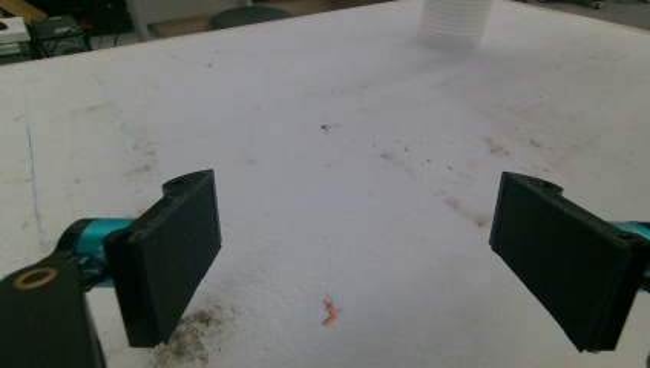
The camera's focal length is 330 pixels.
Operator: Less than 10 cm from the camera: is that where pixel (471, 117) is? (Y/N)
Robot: N.
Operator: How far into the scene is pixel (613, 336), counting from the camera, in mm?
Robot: 67 mm.
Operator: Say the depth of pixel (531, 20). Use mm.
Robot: 476 mm.
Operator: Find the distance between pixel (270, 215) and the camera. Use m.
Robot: 0.174 m.
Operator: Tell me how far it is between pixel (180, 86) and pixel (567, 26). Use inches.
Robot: 20.2 in.
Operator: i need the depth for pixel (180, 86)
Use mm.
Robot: 284 mm.
